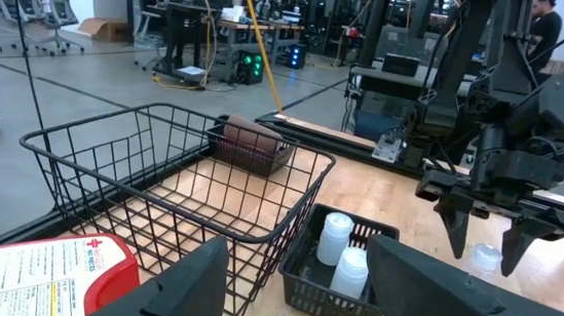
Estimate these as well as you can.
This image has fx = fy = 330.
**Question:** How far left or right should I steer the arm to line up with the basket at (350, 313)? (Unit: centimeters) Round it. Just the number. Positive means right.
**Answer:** 7

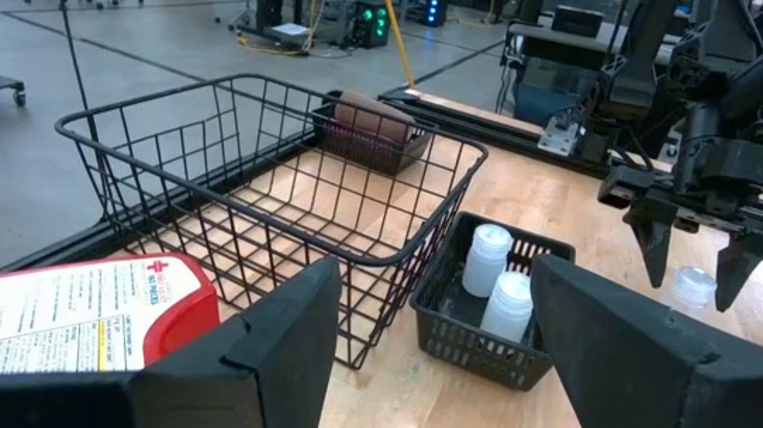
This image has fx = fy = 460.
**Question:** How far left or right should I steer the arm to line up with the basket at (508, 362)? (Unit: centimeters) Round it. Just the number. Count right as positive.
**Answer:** 7

